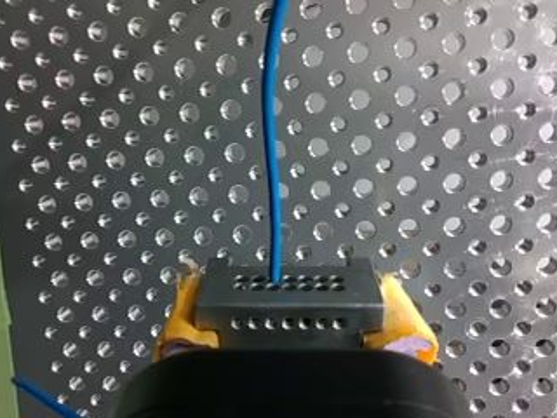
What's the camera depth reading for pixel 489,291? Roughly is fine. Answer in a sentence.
Looking through the camera, pixel 489,291 is about 245 millimeters away.
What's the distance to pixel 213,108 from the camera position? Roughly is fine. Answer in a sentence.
The camera is separated from pixel 213,108 by 248 millimeters.
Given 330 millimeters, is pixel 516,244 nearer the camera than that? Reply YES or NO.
YES
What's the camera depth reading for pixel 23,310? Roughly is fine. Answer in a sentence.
Measured from the camera, pixel 23,310 is 284 millimeters away.
